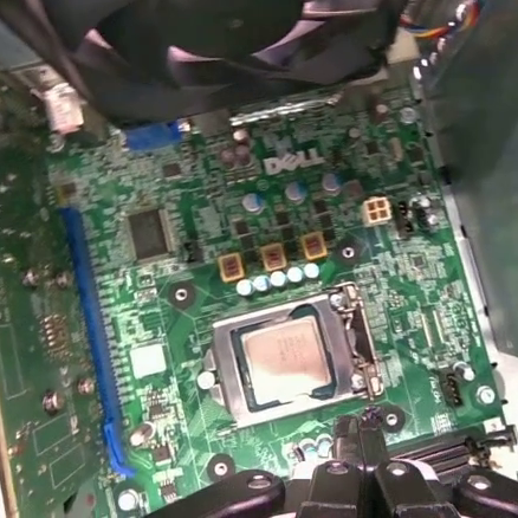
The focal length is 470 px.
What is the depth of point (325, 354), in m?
0.20
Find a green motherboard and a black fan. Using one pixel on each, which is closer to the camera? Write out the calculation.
Green motherboard: pixel (274, 292), depth ≈ 20.4 cm
Black fan: pixel (159, 33), depth ≈ 11.9 cm
Compare the depths: 11.9 < 20.4
Answer: black fan
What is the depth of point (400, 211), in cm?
20.9
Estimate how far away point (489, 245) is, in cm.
20.6
